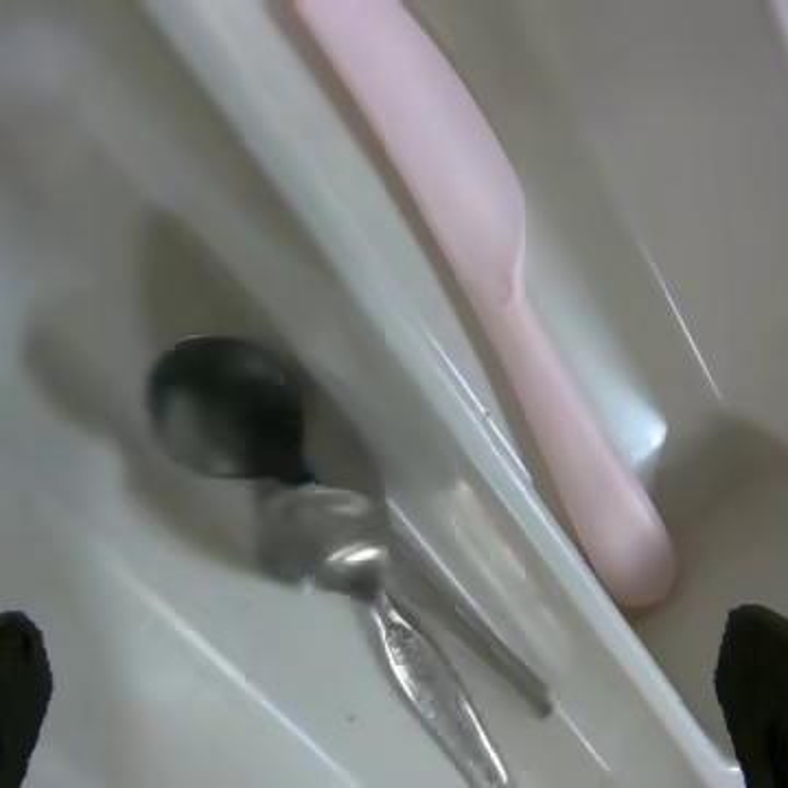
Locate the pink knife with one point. 506,287
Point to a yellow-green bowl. I don't see the yellow-green bowl anywhere in the frame.
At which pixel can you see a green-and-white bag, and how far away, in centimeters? There isn't a green-and-white bag in this view.
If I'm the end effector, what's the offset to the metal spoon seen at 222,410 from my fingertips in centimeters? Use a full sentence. The end effector reaches the metal spoon seen at 222,410 with its fingertips after moving 3.2 cm to the left, 0.7 cm up and 5.6 cm forward.
